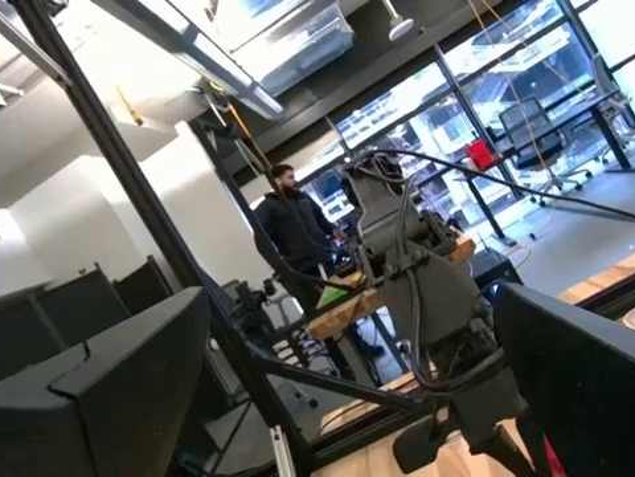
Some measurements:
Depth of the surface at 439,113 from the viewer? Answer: about 4454 mm
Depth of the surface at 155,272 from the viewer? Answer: about 3498 mm
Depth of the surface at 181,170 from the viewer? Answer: about 3674 mm
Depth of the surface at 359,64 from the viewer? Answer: about 4430 mm
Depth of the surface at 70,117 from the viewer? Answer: about 3463 mm
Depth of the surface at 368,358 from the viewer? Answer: about 1936 mm
